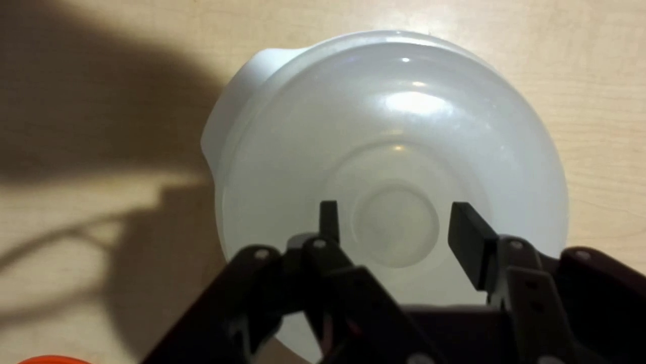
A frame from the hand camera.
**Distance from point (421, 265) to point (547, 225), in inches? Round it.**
I'd say 3 inches.

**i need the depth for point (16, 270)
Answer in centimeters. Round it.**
It's 32 centimeters away.

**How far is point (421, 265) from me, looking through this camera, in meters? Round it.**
Approximately 0.20 meters.

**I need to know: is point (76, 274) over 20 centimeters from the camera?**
Yes.

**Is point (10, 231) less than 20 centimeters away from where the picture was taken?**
No.

